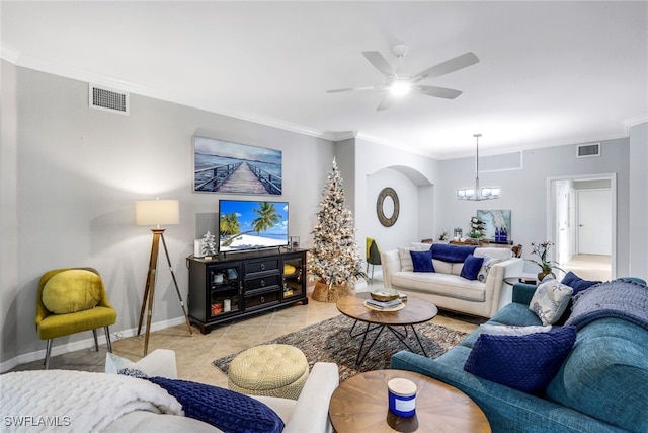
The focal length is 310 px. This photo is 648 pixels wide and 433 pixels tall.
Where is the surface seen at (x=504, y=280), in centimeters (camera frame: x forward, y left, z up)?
(369, -215, -76)

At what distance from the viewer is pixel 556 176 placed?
6258 mm

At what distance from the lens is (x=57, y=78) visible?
3.03 meters

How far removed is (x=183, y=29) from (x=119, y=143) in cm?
163

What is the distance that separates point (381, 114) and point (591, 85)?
2.42 meters

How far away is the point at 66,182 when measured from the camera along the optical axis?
122 inches

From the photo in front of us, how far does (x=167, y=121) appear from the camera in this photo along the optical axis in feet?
12.4

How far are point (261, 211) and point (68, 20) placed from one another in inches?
108

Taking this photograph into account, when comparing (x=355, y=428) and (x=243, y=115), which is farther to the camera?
(x=243, y=115)

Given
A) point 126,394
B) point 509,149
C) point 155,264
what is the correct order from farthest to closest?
point 509,149 > point 155,264 > point 126,394

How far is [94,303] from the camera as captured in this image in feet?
9.78

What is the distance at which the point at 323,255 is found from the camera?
16.3 ft

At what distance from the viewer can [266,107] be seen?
4.26m

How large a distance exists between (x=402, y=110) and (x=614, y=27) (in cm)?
224

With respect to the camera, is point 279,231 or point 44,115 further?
point 279,231

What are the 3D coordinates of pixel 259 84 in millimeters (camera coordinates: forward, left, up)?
(3498, 724, 1481)

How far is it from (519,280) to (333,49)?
11.1 ft

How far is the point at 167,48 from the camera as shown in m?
2.73

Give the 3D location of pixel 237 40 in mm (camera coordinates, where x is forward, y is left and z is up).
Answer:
(2605, 726, 1477)

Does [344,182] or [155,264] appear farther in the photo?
[344,182]

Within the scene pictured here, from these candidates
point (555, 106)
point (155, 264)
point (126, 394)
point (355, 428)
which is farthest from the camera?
point (555, 106)

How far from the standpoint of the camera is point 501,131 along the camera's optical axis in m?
5.43

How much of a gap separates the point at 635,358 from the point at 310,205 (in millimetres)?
4504
